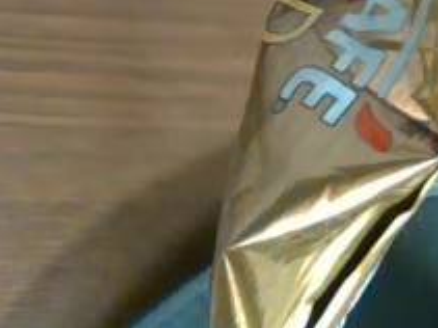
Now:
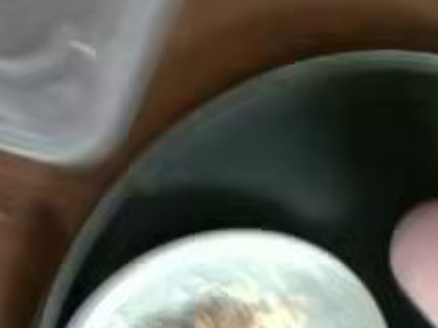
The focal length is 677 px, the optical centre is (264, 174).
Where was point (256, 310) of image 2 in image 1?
out of view
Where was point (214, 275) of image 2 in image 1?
out of view
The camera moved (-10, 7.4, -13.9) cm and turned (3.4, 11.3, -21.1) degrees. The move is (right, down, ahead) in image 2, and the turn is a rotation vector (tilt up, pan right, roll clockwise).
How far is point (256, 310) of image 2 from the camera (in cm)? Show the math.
Match in image 1: out of view, so can't triangulate
Depth by eye ~ 36.0 cm
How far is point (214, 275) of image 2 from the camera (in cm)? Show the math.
Match in image 1: out of view, so can't triangulate
Depth by eye ~ 34.9 cm
